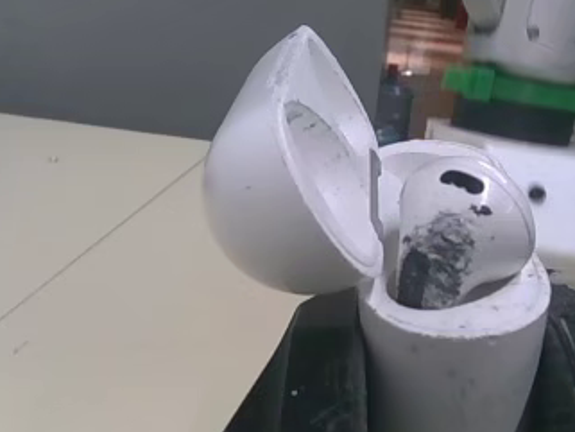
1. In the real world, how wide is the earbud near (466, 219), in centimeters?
Approx. 1.4cm.
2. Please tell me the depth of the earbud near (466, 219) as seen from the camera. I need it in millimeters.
Approx. 73mm.
